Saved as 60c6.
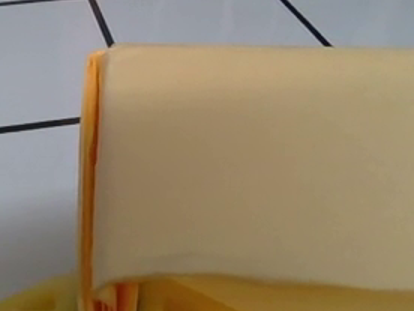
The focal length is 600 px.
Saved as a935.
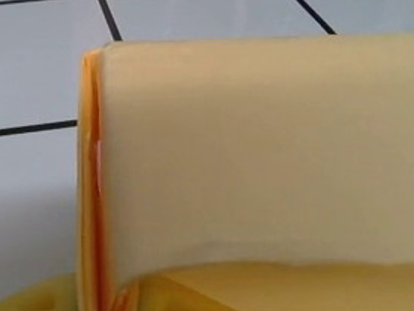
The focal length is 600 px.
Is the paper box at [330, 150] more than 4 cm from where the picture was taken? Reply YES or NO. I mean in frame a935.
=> YES
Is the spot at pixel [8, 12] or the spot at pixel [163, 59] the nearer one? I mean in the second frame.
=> The spot at pixel [163, 59]
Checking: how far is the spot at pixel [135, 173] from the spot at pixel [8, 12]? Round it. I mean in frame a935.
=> Approx. 24 cm
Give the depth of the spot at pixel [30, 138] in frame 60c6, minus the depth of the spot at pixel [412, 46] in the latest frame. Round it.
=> 14 cm
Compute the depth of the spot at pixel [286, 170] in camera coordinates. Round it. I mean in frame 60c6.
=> Approx. 7 cm
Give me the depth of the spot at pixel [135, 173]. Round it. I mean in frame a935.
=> Approx. 7 cm
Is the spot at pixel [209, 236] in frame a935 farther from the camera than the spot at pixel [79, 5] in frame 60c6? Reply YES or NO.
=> NO
